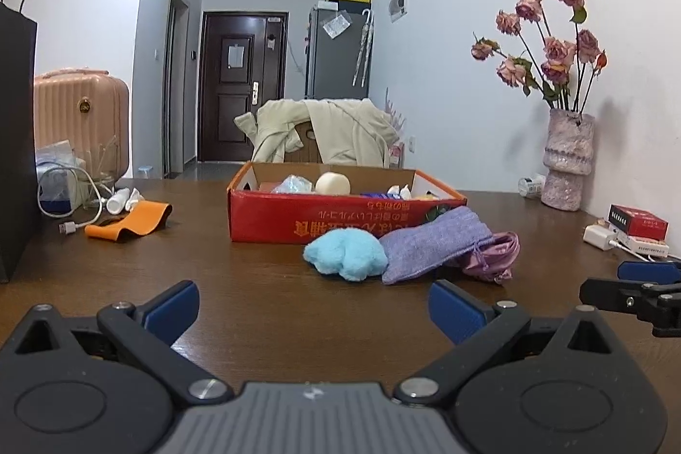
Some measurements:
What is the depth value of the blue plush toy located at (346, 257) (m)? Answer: Around 0.389 m.
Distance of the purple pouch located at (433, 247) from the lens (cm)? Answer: I'd estimate 39.1 cm.
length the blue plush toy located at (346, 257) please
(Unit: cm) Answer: Around 9.3 cm, longest side.
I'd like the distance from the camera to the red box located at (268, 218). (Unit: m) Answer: It's roughly 0.467 m from the lens.
